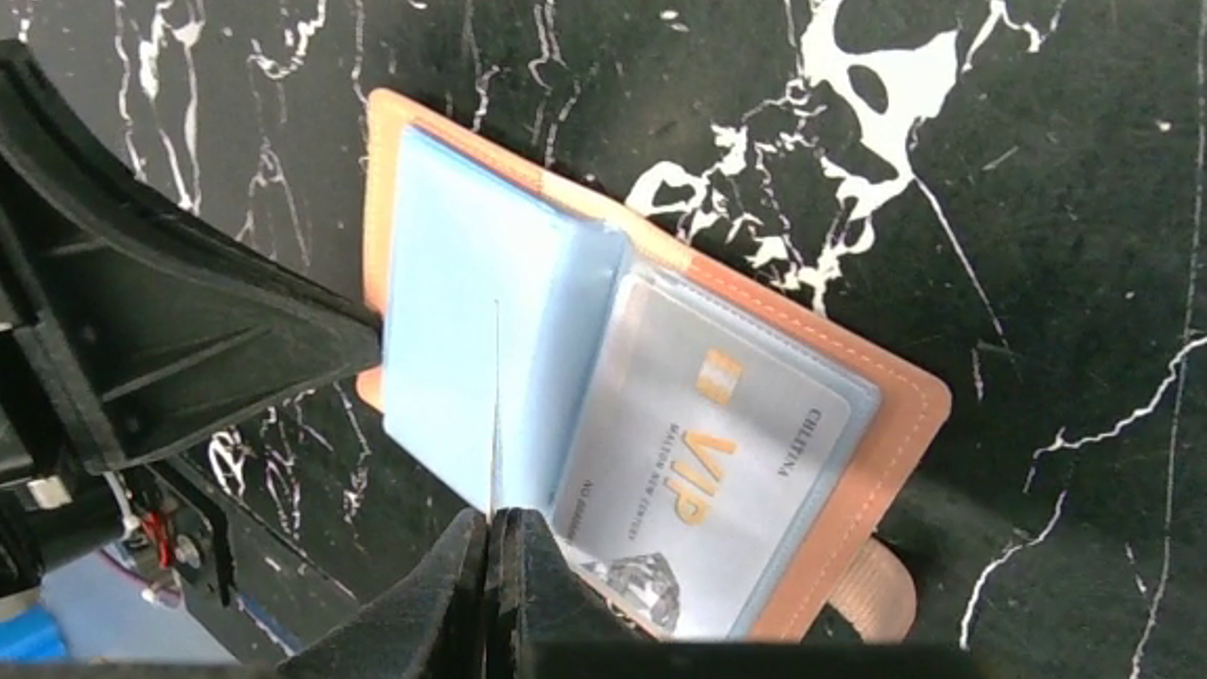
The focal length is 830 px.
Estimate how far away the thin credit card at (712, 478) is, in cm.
19.3
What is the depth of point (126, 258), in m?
0.204
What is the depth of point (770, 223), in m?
0.165
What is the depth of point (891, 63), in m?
0.140
